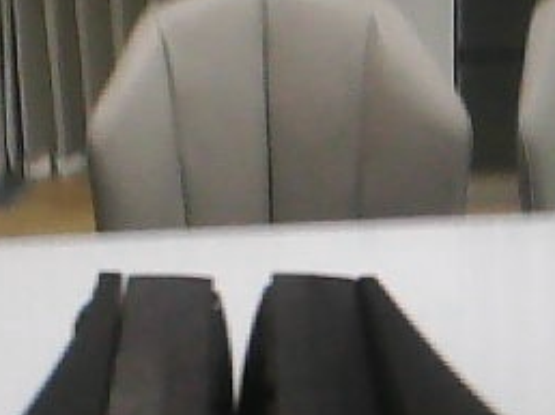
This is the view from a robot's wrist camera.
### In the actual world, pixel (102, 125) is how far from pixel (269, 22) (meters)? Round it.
Roughly 0.28 meters.

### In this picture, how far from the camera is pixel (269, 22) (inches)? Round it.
Maybe 54 inches.

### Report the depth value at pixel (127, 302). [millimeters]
Approximately 113 millimeters.

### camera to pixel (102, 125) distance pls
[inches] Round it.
Its depth is about 48 inches.

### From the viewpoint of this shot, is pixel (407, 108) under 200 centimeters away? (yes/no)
Yes

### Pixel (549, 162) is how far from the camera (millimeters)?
Approximately 1256 millimeters.

